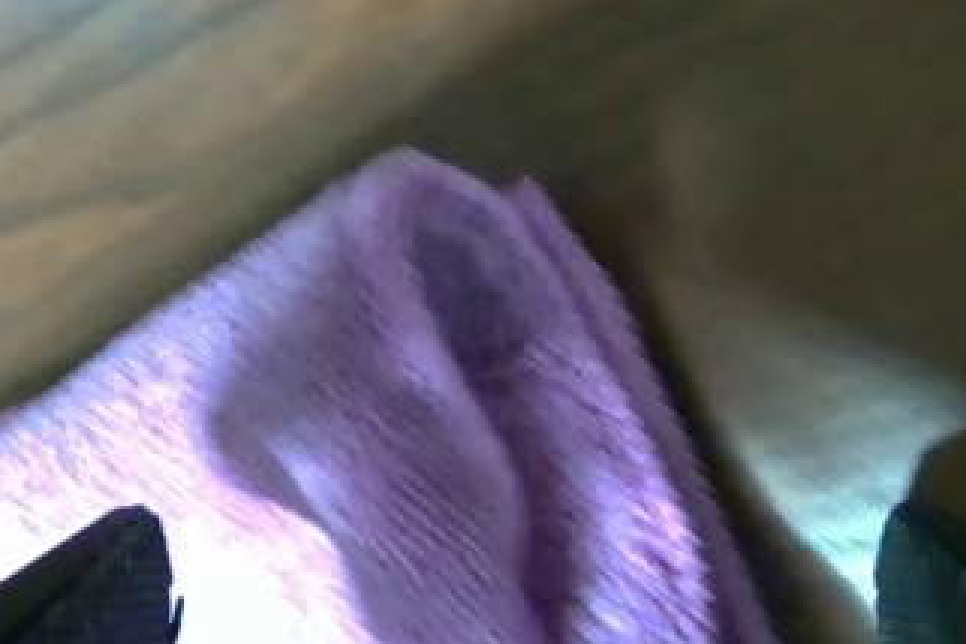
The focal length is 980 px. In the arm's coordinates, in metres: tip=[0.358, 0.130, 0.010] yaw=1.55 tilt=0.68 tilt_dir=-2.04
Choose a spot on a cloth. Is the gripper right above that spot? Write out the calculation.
Cloth: at (380, 419)
Spot straight below the gripper: (610, 512)
Error right in the image: about -0.030 m
Error up in the image: about 0.005 m
Image right, in the arm's axes = (cos(yaw), sin(yaw)) = (cos(1.55), sin(1.55)) = (0.021, 1.000)
Image up, in the arm's axes = (-sin(yaw), cos(yaw)) = (-1.000, 0.021)
Move = error right * image right + error up * image up = -0.030 * (0.021, 1.000) + 0.005 * (-1.000, 0.021) = (-0.006, -0.030) m
Target = tip + move = (0.358, 0.130) + (-0.006, -0.030) = (0.352, 0.100) m
Length of the move = sqrt((-0.006)^2 + (-0.030)^2) = 0.031 m
Lined up (within 0.02 m)? 0.031 >= 0.02, so no
